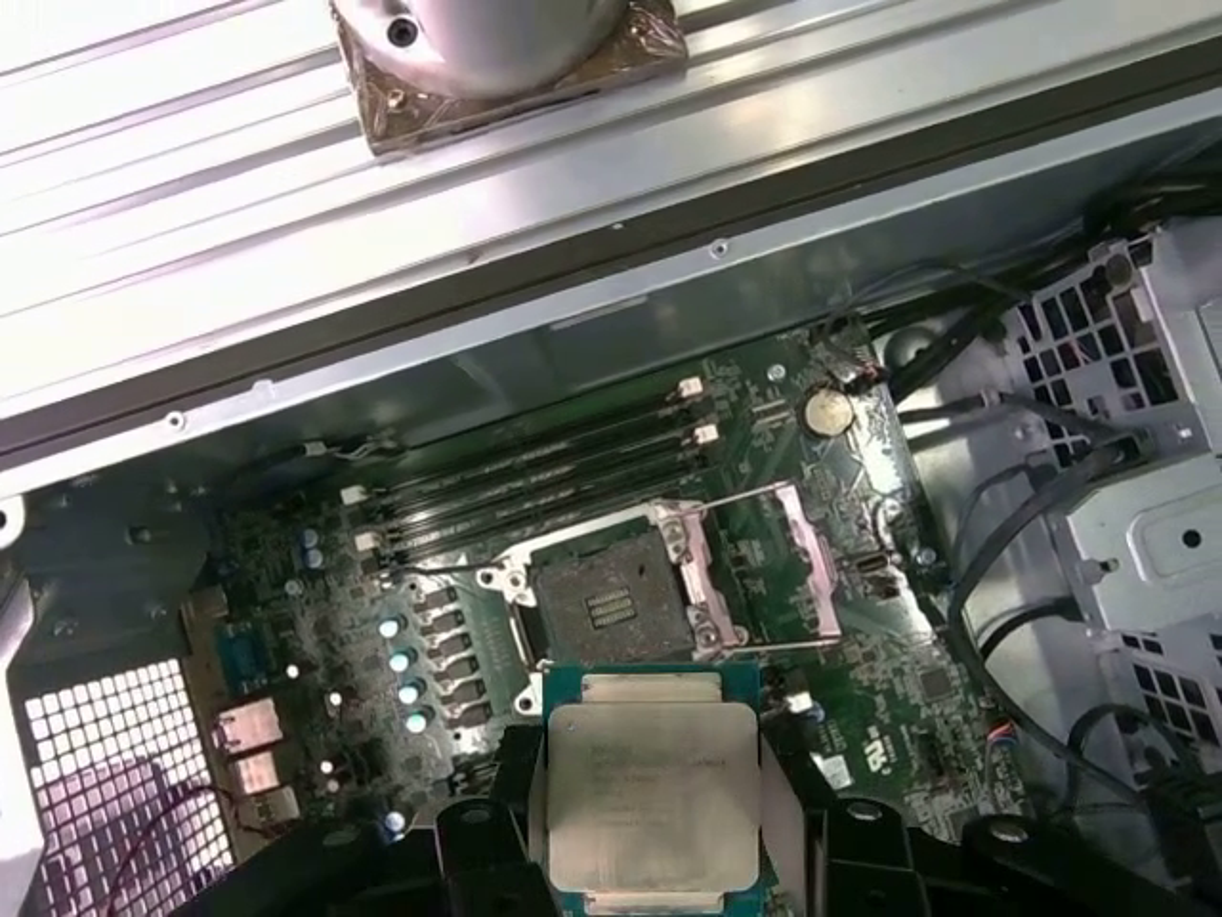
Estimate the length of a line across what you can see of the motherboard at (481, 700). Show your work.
Physical size ≈ 30.0 cm
Edges: (231, 775), (939, 565)
Apparent size = sqrt((939 - 231)^2 + (775 - 565)^2) = 738 px
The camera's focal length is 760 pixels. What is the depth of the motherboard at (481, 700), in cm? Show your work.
Distance = focal length * physical size / apparent size = 760 * 30.0 / 738 = 30.9 cm
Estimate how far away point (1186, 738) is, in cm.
30.2
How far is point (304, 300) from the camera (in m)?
0.361
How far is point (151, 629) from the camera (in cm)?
26.7
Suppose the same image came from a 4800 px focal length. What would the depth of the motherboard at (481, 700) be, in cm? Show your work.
Distance = focal length * physical size / apparent size = 4800 * 30.0 / 738 = 195.1 cm
